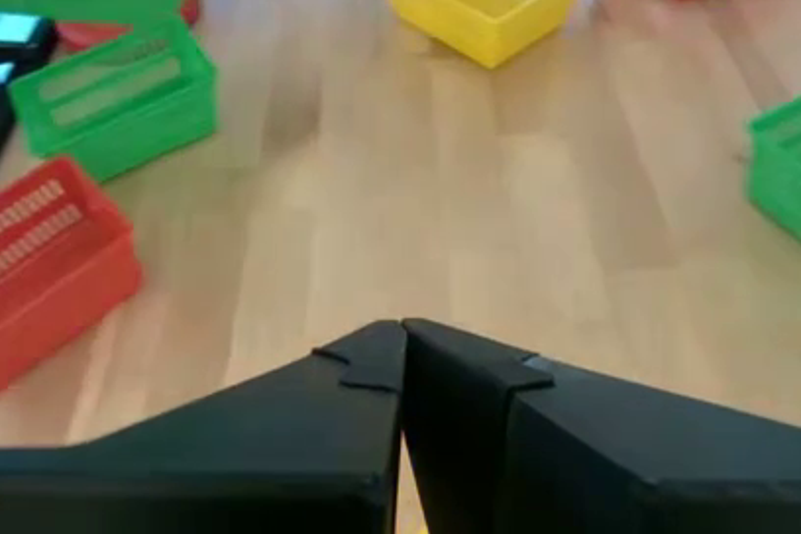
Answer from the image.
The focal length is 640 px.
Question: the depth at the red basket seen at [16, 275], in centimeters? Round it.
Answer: 47 centimeters.

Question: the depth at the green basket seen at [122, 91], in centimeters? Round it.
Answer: 57 centimeters.

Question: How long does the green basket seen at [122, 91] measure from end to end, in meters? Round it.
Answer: 0.16 meters.

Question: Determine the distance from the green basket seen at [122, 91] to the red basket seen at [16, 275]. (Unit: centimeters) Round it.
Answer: 19 centimeters.

